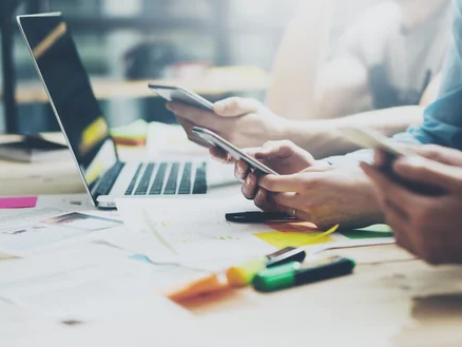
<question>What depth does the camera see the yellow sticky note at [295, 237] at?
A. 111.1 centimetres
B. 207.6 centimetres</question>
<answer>A</answer>
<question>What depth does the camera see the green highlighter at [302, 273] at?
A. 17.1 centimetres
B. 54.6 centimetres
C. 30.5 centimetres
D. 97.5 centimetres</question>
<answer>D</answer>
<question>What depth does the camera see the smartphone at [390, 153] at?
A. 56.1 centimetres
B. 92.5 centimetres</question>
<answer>B</answer>
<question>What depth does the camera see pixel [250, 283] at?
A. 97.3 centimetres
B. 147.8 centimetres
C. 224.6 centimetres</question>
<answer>A</answer>
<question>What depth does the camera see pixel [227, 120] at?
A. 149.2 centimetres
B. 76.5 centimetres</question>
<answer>A</answer>
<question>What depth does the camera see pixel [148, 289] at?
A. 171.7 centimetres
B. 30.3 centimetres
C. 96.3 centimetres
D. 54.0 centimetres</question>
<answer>C</answer>
